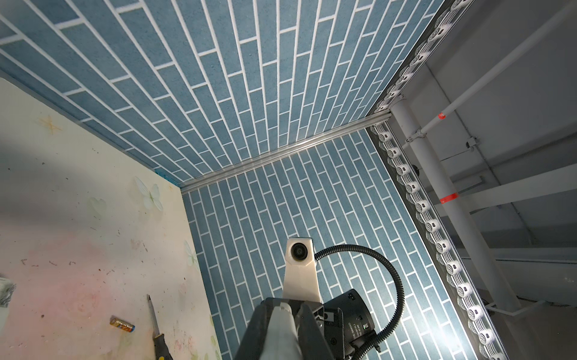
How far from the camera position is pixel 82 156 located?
0.37 meters

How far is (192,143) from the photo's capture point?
0.62 meters

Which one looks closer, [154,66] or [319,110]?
[154,66]

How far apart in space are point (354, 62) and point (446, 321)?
0.88 meters

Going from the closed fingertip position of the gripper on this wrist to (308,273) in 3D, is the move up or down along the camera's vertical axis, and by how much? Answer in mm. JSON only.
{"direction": "down", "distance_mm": 42}

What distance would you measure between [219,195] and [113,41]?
57.6cm

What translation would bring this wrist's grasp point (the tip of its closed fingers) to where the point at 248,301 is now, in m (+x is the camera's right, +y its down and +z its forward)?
(-0.120, 0.315, 0.660)

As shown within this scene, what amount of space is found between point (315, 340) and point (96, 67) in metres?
0.49

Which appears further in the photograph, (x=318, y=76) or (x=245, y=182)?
(x=245, y=182)

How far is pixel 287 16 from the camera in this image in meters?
0.38

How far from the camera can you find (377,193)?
83.5 centimetres

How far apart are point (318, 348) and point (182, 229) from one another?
714 mm

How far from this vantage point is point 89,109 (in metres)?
0.41

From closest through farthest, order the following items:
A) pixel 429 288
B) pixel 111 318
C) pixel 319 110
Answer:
pixel 111 318, pixel 319 110, pixel 429 288

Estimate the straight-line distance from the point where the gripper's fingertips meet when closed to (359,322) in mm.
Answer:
249

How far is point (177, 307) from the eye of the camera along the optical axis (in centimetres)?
50.8

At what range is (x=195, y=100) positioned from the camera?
0.47 metres

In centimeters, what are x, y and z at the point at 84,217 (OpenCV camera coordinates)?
(-32.4, 3.2, 33.3)

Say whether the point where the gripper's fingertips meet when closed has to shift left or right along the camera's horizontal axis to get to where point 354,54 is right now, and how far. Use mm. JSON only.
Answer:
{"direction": "right", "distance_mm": 191}

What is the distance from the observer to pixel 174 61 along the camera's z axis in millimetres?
378

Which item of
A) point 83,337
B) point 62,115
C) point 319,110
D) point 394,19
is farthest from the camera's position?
point 319,110

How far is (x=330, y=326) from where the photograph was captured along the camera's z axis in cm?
23.1

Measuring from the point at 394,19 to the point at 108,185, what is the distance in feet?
2.34

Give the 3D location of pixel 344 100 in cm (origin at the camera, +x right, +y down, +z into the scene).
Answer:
(22.1, -31.1, 70.1)

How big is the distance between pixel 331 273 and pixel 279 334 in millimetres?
758

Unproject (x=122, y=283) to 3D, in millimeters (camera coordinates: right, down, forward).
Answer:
(-286, 145, 365)

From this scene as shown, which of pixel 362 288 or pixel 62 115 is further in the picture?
pixel 362 288
